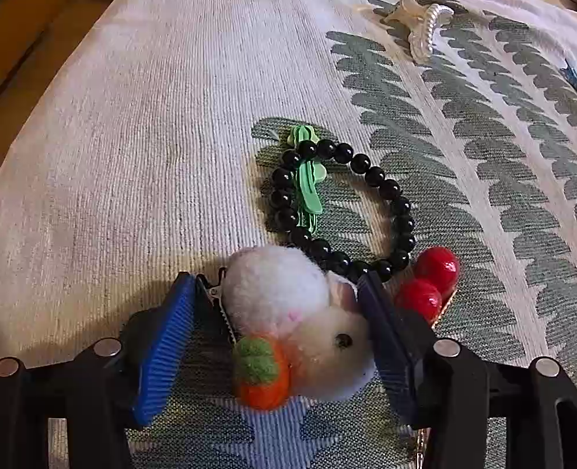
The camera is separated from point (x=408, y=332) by 8.4 cm.
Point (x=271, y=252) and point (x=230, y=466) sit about 7.4 cm from each other.
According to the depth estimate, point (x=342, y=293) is 11.2 cm from the camera.
